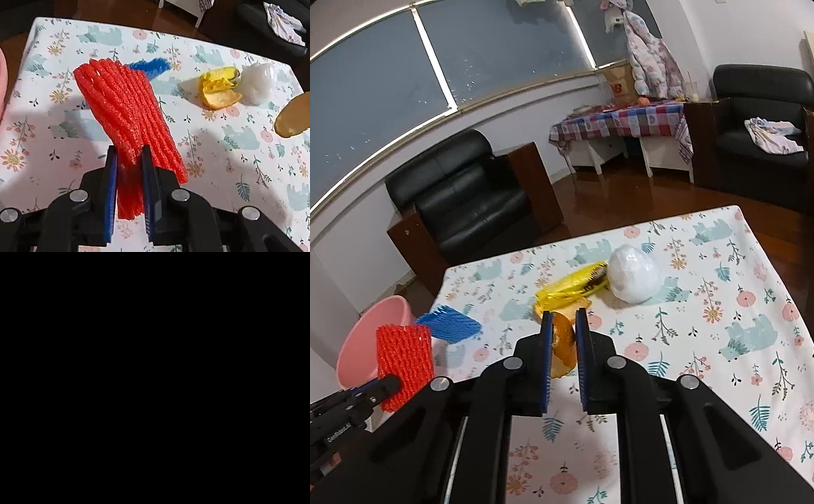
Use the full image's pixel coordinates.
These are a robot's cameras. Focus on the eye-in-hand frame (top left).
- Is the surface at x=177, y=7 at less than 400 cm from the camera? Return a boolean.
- True
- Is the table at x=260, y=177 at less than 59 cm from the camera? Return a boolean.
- True
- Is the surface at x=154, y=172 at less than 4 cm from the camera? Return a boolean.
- False
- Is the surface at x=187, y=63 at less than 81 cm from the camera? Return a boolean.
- True
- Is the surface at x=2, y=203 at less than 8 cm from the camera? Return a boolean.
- False
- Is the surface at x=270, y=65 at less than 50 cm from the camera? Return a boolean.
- True
